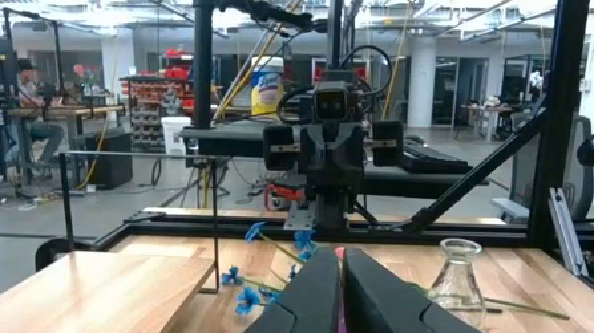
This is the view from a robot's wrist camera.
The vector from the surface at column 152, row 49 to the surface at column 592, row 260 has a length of four hundred eighty centimetres.
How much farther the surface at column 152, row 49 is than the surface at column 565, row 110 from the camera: four hundred eight centimetres.
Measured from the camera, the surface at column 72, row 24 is four hundred seventy centimetres away.
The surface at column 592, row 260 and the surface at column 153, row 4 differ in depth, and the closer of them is the surface at column 592, row 260.
